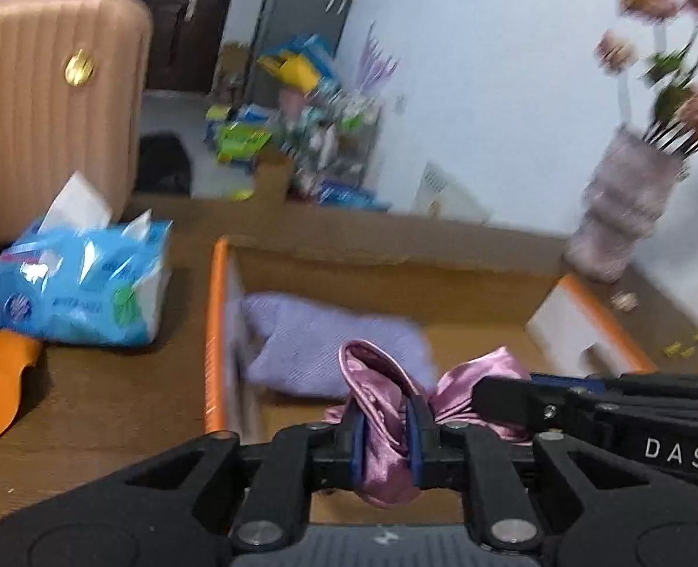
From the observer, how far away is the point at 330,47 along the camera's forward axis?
2650 millimetres

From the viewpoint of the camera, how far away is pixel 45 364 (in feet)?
0.84

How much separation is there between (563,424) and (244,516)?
112mm

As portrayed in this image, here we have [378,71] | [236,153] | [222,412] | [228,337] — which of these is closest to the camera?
[222,412]

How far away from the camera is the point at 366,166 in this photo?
2119 mm

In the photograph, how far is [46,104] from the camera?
273mm

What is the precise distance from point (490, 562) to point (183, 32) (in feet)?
15.64

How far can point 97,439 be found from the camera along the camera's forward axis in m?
0.23

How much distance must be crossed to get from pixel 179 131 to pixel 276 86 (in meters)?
0.91

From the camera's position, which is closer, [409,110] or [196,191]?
[409,110]

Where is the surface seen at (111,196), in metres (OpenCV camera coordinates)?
(-0.220, -0.081, 0.352)

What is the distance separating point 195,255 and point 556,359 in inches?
14.75

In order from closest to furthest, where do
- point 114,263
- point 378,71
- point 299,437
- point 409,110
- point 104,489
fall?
point 104,489, point 299,437, point 114,263, point 409,110, point 378,71

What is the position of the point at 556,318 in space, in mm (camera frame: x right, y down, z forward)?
(210, 35, 406)

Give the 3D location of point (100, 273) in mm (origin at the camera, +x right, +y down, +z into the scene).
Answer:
(-175, -8, 269)

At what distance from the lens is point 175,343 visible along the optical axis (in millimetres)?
311

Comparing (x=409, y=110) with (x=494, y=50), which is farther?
(x=409, y=110)

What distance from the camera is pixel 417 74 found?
1677mm

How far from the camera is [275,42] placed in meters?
2.53

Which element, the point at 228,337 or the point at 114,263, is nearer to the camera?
the point at 228,337

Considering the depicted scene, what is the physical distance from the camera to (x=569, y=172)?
0.95 metres

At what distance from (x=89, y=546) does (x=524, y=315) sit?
44.1cm

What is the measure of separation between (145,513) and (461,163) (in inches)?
57.46
